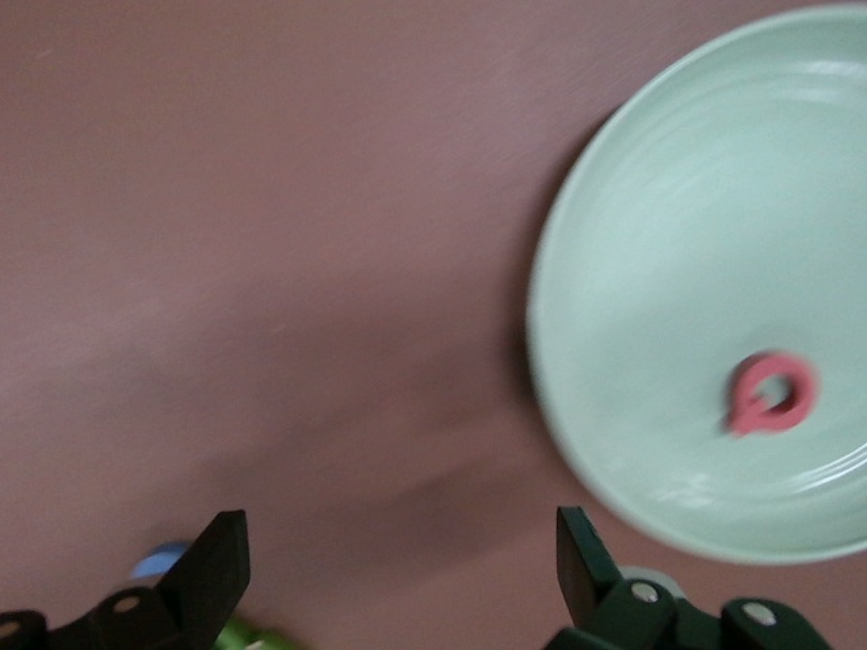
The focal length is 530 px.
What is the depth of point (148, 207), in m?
0.204
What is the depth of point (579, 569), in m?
0.121
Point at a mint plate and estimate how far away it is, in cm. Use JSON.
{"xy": [679, 271], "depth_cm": 20.4}
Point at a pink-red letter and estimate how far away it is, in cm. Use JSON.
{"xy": [774, 392], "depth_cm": 20.9}
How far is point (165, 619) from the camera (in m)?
0.099
